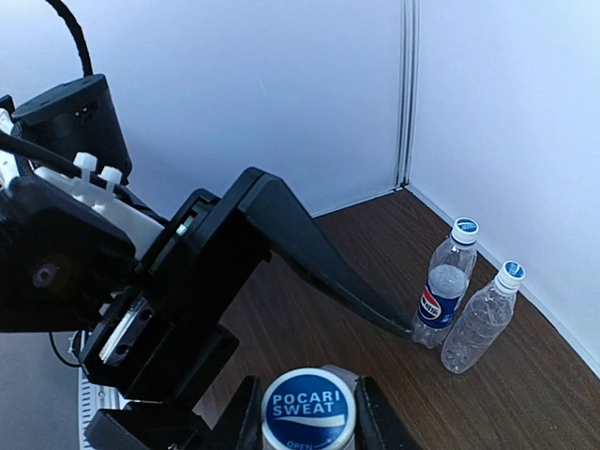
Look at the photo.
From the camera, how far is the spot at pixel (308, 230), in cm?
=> 10.5 centimeters
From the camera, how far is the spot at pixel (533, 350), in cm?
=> 41.8 centimeters
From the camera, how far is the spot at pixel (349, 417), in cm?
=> 7.5 centimeters
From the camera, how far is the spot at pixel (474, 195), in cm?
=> 62.2 centimeters
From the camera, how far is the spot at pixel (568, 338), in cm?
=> 42.2 centimeters
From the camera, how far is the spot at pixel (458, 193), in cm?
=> 67.1 centimeters
